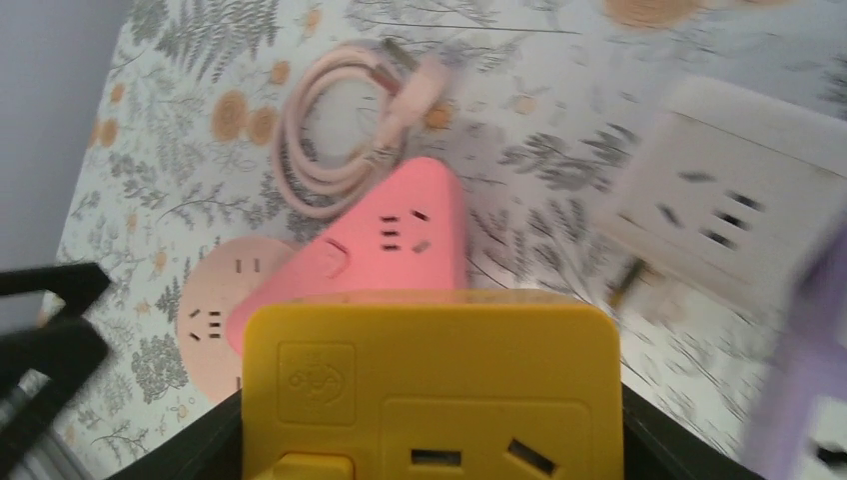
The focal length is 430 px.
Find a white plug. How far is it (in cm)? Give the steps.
Location: (721, 210)
Edges: (681, 280), (788, 104)
Span in pixels = √((788 − 681)² + (280 − 104)²) = 206 px
Actual span ≈ 5.7 cm
Depth = focal length × actual span / span in pixels = 430 × 5.7 / 206 = 11.9 cm
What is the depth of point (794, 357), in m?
0.135
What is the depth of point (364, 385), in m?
0.071
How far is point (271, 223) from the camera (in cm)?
29.3
